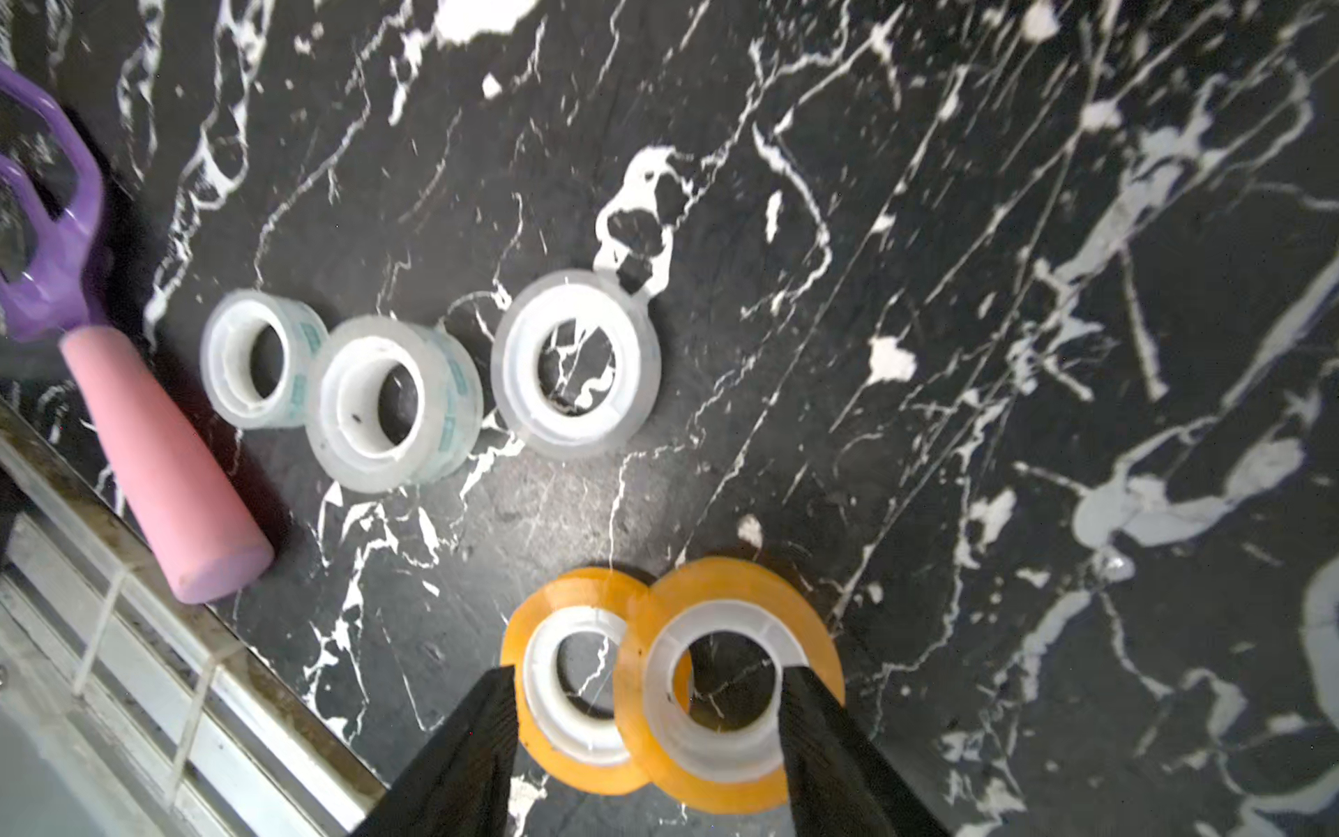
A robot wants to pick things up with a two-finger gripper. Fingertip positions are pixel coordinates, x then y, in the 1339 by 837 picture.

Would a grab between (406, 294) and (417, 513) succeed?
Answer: Yes

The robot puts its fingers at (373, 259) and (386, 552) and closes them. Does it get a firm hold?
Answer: Yes

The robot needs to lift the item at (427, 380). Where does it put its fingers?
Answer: [[403, 525], [406, 284]]

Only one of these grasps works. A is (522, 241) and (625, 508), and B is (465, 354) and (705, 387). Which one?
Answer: A

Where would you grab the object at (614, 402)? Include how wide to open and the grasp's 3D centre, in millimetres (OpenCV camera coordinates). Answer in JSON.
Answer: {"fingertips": [[552, 497], [602, 234]], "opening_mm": 69, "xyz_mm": [-20, -14, 129]}

